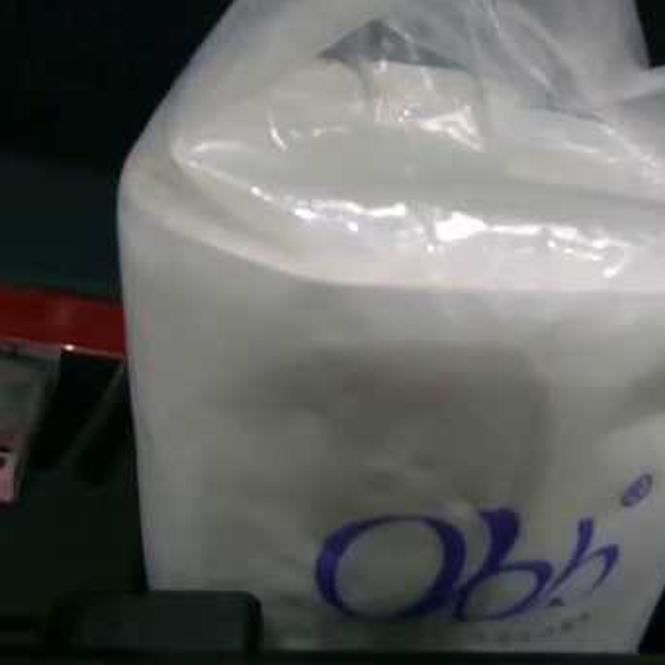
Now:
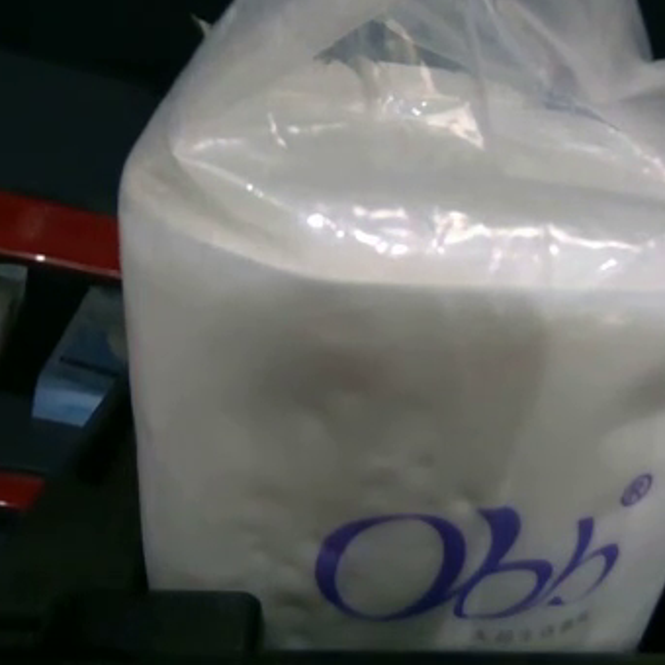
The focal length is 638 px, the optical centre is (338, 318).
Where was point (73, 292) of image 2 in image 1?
[103, 373]
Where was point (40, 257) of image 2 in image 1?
[69, 346]
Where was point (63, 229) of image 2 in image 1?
[90, 321]
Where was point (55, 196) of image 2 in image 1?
[82, 291]
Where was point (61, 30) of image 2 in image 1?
[86, 136]
